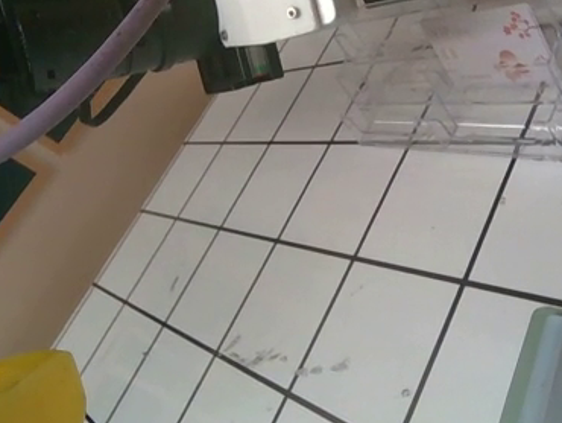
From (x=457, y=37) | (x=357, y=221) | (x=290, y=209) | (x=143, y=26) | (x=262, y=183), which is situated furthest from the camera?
(x=262, y=183)

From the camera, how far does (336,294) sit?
422 mm

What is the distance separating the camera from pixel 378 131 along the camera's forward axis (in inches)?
19.11

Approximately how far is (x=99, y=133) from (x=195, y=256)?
0.271m

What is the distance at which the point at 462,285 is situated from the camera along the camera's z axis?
34.5 centimetres

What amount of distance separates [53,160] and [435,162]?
51.0 centimetres

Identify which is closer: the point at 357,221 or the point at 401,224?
the point at 401,224

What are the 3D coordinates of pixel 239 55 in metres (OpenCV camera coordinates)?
(-0.023, -0.088, 0.336)

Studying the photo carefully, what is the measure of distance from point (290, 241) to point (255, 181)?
0.112 meters

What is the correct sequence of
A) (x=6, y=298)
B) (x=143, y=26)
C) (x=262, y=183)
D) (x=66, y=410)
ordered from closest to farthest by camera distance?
(x=66, y=410) → (x=143, y=26) → (x=262, y=183) → (x=6, y=298)

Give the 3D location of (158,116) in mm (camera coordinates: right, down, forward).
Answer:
(-159, -126, 810)

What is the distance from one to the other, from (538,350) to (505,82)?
0.578ft

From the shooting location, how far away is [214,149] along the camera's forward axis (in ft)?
2.309

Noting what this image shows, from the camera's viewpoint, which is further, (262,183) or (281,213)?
(262,183)

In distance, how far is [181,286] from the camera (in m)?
0.586

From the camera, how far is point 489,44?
355mm

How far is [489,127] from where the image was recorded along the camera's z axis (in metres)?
0.392

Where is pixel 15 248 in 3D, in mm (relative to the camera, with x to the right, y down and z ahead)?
(-303, 41, 741)

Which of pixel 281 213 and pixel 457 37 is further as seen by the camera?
pixel 281 213

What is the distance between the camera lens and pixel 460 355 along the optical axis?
1.055 ft

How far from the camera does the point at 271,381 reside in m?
0.424

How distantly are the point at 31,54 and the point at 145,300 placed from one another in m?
0.373

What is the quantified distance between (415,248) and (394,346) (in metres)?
0.065
